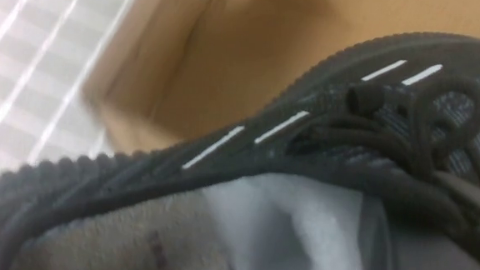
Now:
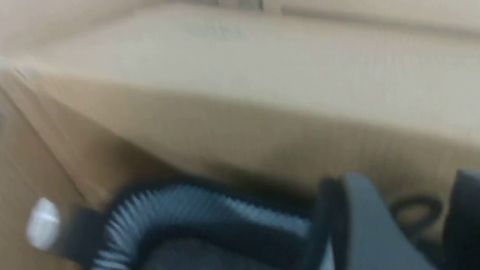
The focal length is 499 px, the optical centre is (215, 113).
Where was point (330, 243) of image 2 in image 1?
on the gripper
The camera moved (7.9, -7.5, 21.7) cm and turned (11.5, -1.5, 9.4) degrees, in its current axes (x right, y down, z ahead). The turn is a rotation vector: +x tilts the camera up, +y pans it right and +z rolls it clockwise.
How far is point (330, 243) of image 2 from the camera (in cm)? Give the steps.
Same point in image 1: it moves with the camera, so can't triangulate
Estimated depth ≈ 8.5 cm
